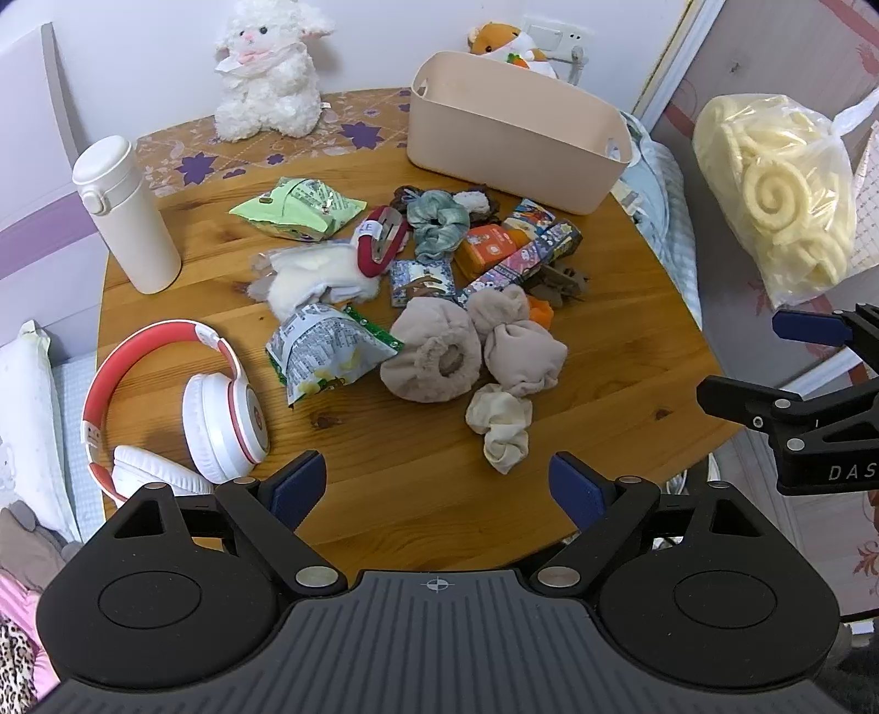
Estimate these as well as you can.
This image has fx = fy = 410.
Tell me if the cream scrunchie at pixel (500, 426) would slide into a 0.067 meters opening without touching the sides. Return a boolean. true
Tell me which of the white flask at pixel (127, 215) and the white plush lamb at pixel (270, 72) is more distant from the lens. The white plush lamb is more distant.
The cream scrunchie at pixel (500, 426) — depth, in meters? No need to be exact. 0.33 meters from the camera.
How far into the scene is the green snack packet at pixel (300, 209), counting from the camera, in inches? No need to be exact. 15 inches or so.
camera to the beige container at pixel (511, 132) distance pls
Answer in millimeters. I'd say 402 millimeters.
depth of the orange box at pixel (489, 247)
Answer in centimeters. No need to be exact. Maybe 40 centimeters.
